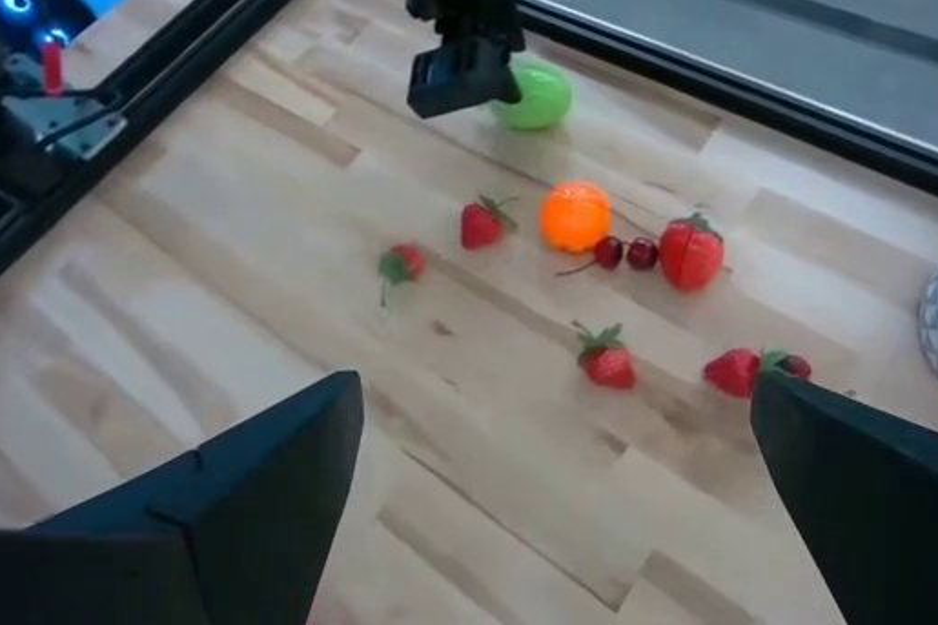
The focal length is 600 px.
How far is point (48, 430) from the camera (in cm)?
44.4
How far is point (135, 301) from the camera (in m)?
0.484
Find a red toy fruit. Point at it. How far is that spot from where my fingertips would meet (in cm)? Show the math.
Where the fingertips would meet: pixel (575, 394), depth ≈ 10.9 cm
Red toy fruit: pixel (689, 241), depth ≈ 39.4 cm
Forward = object depth − fingertip depth = 39.4 − 10.9 = 28.5 cm
Right of the fingertips ≈ 10.3 cm
Down from the fingertips ≈ -5.3 cm
Total distance = √(forward² + right² + down²) = √(28.5² + 10.3² + (-5.3)²) = 30.8 cm
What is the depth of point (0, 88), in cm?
46.2
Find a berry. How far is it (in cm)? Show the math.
Location: (487, 221)
Opposite edges: (461, 233), (504, 211)
Size in the image = √((504 − 461)² + (233 − 211)²) = 48 px
Real size ≈ 3.6 cm
Depth = focal length × real size ÷ size in the image = 600 × 3.6 ÷ 48 = 45.0 cm
